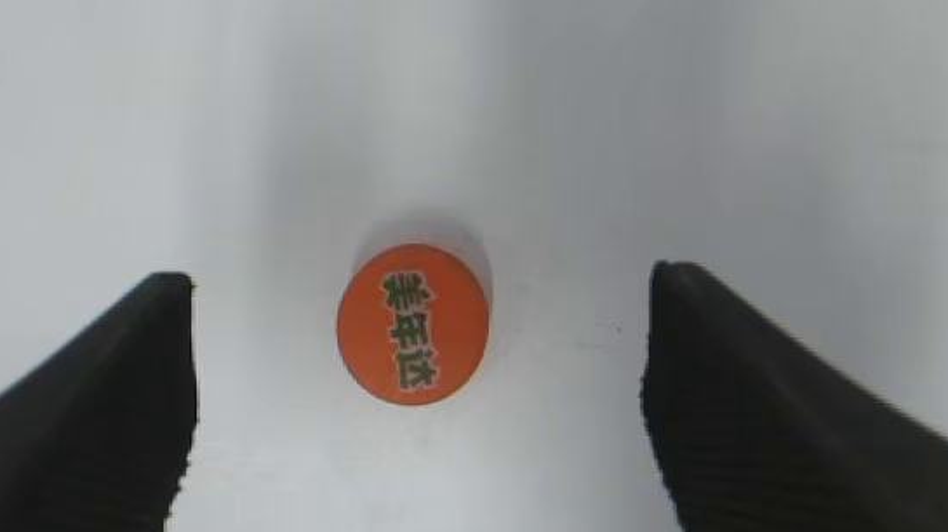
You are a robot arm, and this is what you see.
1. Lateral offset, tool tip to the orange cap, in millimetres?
1 left
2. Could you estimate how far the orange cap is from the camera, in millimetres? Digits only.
141
